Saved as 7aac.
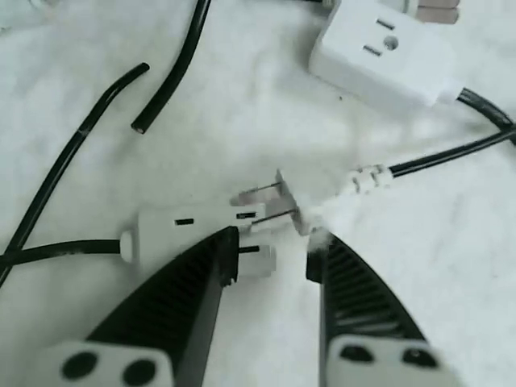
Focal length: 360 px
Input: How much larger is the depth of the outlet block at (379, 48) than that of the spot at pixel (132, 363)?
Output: By about 5.6 cm.
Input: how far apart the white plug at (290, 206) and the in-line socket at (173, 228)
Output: ~4.5 cm
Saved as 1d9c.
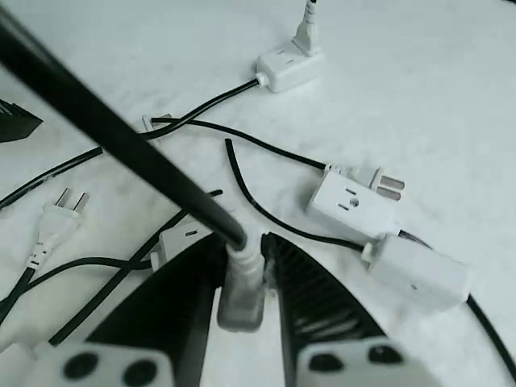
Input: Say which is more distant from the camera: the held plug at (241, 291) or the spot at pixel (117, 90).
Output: The spot at pixel (117, 90) is more distant.
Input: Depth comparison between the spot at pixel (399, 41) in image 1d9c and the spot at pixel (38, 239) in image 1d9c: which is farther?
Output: The spot at pixel (399, 41) in image 1d9c, by depth.
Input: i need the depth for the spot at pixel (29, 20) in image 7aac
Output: The depth is 15.7 cm.
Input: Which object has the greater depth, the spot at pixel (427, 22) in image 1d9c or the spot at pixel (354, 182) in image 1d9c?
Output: That's the spot at pixel (427, 22) in image 1d9c.
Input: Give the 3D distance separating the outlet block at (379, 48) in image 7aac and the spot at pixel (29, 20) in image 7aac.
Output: My estimate is 14.7 cm.
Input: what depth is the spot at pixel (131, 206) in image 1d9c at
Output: 23.4 cm, roughly.
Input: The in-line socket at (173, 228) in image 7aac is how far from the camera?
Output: Maybe 13.8 cm.
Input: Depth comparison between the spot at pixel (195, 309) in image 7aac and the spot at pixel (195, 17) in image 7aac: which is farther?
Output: It would be the spot at pixel (195, 17) in image 7aac.
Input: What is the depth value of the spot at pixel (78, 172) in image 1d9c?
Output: About 24.3 cm from the camera.
